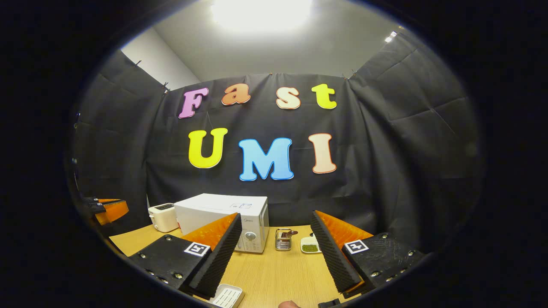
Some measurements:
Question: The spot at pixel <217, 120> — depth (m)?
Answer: 0.908 m.

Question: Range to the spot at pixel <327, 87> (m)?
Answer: 0.934 m.

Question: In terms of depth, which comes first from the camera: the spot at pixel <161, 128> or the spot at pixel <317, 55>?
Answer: The spot at pixel <161, 128>.

